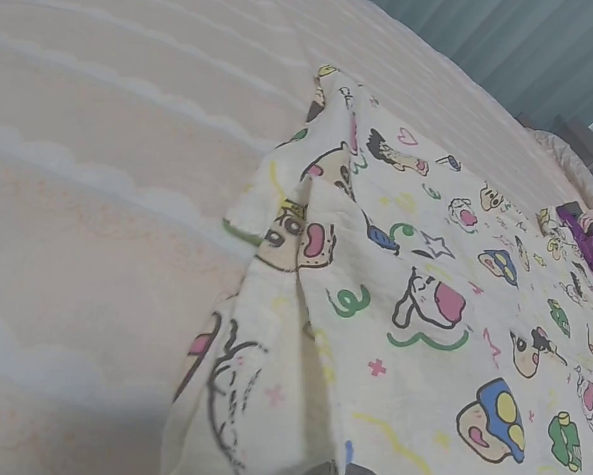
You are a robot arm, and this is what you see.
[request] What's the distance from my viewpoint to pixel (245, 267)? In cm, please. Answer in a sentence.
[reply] From the lens, pixel (245, 267) is about 13.3 cm away.
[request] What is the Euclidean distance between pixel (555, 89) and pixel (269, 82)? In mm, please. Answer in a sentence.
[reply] A straight line from pixel (555, 89) to pixel (269, 82) would be 1886 mm long.
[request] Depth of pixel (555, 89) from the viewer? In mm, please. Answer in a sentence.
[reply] Measured from the camera, pixel (555, 89) is 1375 mm away.
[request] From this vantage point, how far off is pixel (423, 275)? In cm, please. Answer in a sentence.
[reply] The z-distance from the camera to pixel (423, 275) is 14.0 cm.
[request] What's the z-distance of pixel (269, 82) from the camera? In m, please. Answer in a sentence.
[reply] Along the camera's viewing axis, pixel (269, 82) is 0.255 m out.
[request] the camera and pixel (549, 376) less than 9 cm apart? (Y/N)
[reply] N
